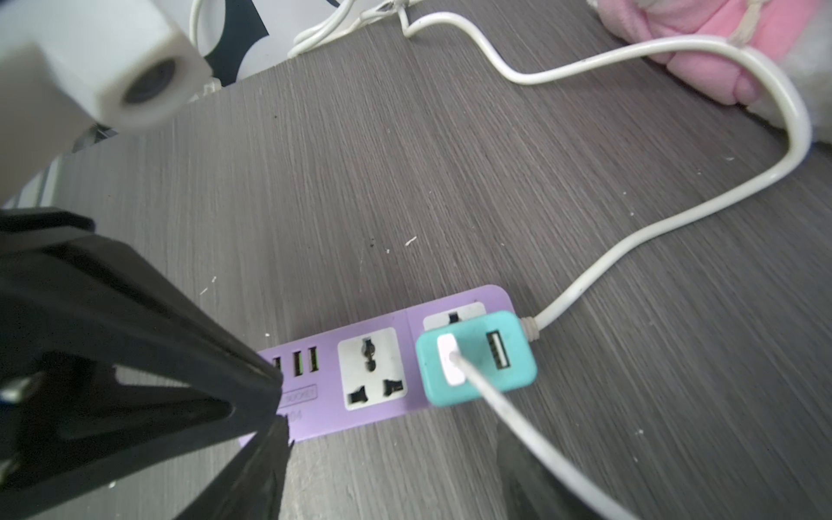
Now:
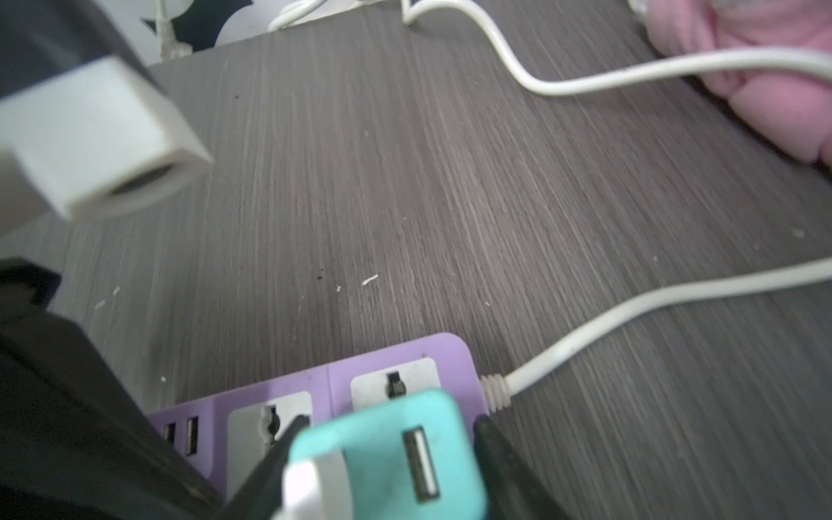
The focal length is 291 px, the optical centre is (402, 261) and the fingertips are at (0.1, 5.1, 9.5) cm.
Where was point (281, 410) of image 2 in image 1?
[374, 340]
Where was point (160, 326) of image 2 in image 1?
[255, 299]
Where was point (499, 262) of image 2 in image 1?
[508, 213]
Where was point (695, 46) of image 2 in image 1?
[635, 30]
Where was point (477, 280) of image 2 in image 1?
[492, 228]
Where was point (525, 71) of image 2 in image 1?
[510, 68]
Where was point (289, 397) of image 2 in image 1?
[379, 331]
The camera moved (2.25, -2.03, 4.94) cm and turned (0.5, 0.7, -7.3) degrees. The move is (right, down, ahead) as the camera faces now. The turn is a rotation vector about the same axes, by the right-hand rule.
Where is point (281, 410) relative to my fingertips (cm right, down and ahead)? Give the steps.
Match in image 1: (374, 340)
Lens distortion: small
With the camera's turn undone = (374, 340) rotated by (-0.5, -0.7, 7.3) degrees = (360, 338)
Shift in x = 360 - 281 = 79 px
Pixels from centre = 360 - 402 = -42 px
Depth = (focal length × move right - pixels from centre × move ahead) / shift = (291 × 2.25 - (-42) × 4.94) / 79 = (654.75 - (-207.48)) / 79 = 862.23 / 79 = 10.9 cm
Right of the camera ≈ -4.5 cm
Down from the camera ≈ 5.2 cm
From the fingertips = (right, down, depth) - fingertips = (-4.5, 5.2, 10.9) - (0.1, 5.1, 9.5) = (-4.6, 0.1, 1.4) cm
Would closing now pinch that exact spot? maybe
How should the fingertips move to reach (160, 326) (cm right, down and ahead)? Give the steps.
Match in image 1: (255, 299)
Lens distortion: small
With the camera's turn undone = (255, 299) rotated by (-0.5, -0.7, 7.3) degrees = (247, 282)
Shift in x = 247 - 160 = 87 px
Pixels from centre = 247 - 402 = -155 px
Depth = (focal length × move right - pixels from centre × move ahead) / shift = (291 × 2.25 - (-155) × 4.94) / 87 = (654.75 - (-765.7)) / 87 = 1420.45 / 87 = 16.3 cm
Right of the camera ≈ -13.5 cm
Down from the camera ≈ 3.4 cm
From the fingertips = (right, down, depth) - fingertips = (-13.5, 3.4, 16.3) - (0.1, 5.1, 9.5) = (-13.6, -1.7, 6.8) cm
Would closing now pinch that exact spot? no
